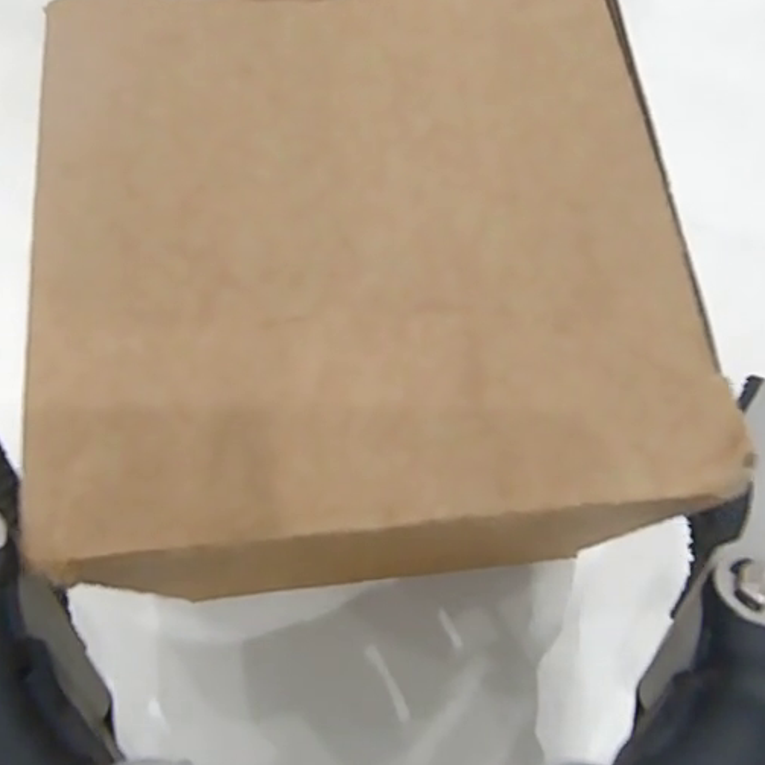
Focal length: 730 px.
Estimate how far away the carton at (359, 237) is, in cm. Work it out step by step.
True size ~ 8.1 cm
Edge pixels: (29, 274), (673, 202)
Apparent size = sqrt((673 - 29)**2 + (274 - 202)**2) = 648 px
Distance = focal length * true size / apparent size = 730 * 8.1 / 648 = 9.1 cm
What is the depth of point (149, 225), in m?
0.088
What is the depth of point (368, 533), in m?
0.078
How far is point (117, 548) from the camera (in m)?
0.075
